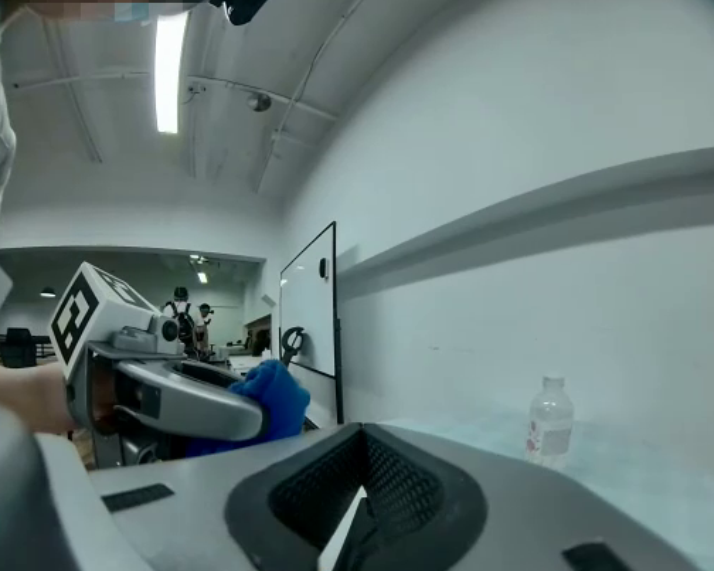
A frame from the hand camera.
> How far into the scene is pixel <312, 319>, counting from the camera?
4.5 feet
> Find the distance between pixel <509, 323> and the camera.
2.2 feet
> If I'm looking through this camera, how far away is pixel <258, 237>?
9.5 feet
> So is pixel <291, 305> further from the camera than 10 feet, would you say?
Nope
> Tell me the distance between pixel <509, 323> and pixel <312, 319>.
3.7 feet
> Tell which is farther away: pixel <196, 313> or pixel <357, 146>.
Pixel <196, 313>
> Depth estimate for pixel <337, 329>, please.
3.7 feet
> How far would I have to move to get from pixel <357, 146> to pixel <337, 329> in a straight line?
4.3 feet
